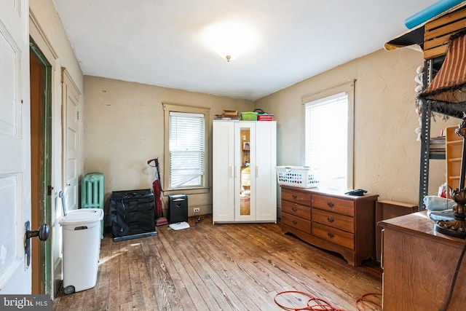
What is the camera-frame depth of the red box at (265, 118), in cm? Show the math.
Edges: (257, 117), (273, 117)
Actual size parallel to the image plane ≈ 30.2 cm
Apparent size = 273 − 257 = 16 px
Focal length ≈ 220 px
Distance = focal length × actual size / apparent size = 220 × 30.2 / 16 = 415.2 cm
